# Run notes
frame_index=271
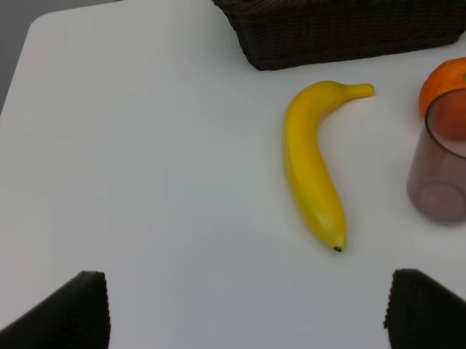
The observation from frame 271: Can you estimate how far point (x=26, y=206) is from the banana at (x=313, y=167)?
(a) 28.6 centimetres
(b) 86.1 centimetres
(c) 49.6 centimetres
(a)
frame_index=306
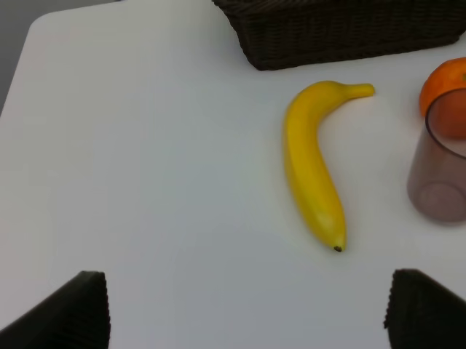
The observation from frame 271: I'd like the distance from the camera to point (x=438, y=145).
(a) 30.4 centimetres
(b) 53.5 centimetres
(a)
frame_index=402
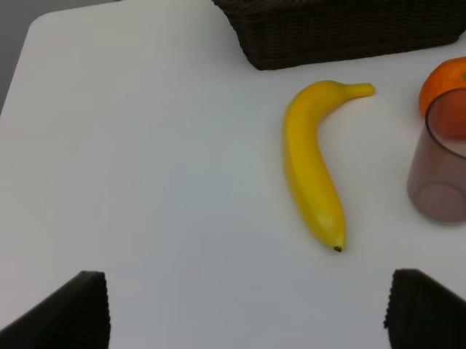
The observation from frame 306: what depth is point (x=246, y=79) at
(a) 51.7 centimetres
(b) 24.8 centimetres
(a)
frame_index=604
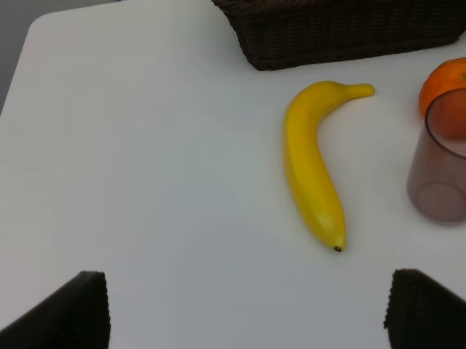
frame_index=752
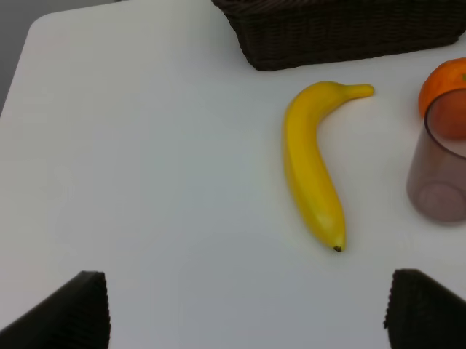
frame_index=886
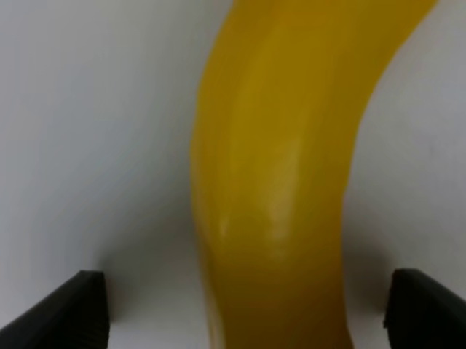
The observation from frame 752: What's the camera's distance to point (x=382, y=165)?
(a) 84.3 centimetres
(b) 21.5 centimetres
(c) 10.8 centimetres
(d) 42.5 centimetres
(d)
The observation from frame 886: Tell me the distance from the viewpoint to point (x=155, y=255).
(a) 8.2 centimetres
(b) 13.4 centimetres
(b)
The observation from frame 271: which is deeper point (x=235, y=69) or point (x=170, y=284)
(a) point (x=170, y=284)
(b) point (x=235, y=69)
(b)
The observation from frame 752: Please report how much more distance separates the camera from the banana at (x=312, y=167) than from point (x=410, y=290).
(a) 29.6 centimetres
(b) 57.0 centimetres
(a)
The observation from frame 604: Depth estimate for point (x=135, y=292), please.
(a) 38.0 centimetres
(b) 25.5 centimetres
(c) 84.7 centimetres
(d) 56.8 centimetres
(a)
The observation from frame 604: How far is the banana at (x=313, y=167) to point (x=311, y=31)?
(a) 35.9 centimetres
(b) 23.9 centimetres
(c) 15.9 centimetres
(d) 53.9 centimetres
(c)
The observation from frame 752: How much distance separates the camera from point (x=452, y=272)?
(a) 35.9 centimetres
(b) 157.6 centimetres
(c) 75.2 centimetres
(a)
